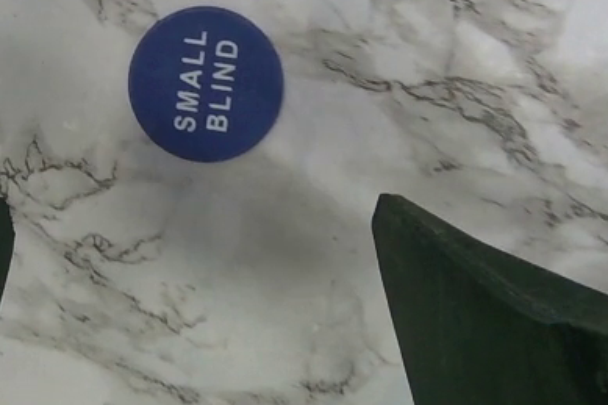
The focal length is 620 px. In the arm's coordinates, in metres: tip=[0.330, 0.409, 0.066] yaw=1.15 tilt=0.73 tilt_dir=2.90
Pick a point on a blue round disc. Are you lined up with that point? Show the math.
Blue round disc: at (203, 83)
Where the gripper would land, going straight down: (220, 169)
Gap right in the image ≈ -0.005 m
Gap up in the image ≈ 0.028 m
Image right, in the arm's axes = (cos(yaw), sin(yaw)) = (cos(1.15), sin(1.15)) = (0.408, 0.913)
Image up, in the arm's axes = (-sin(yaw), cos(yaw)) = (-0.913, 0.408)
Move = gap right × image right + gap up × image up = -0.005 × (0.408, 0.913) + 0.028 × (-0.913, 0.408) = (-0.028, 0.007) m
Goal = tip + move = (0.330, 0.409) + (-0.028, 0.007) = (0.302, 0.416) m
Length of the move = √((-0.028)² + 0.007²) = 0.029 m
Lined up (within 0.02 m)? 0.029 ≥ 0.02, so no
